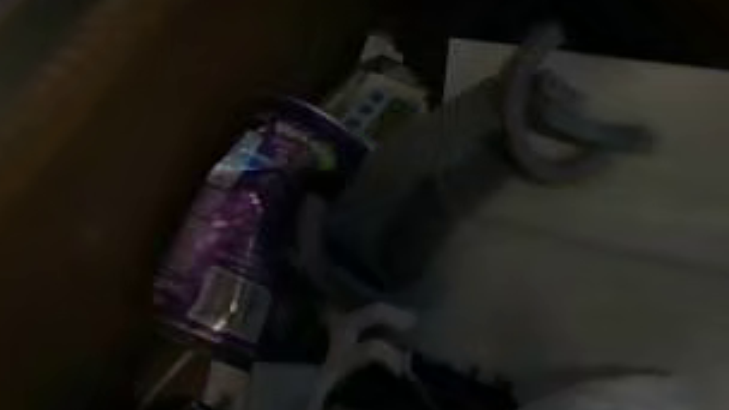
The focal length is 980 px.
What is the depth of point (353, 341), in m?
0.362
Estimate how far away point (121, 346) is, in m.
0.365
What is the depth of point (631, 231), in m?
0.393
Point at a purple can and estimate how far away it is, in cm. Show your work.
Position in the image: (221, 274)
Endpoints: (192, 336), (317, 109)
Apparent size = sqrt((317 - 192)^2 + (336 - 109)^2) = 259 px
Physical size ≈ 9.8 cm
Depth = focal length * physical size / apparent size = 980 * 9.8 / 259 = 37.1 cm
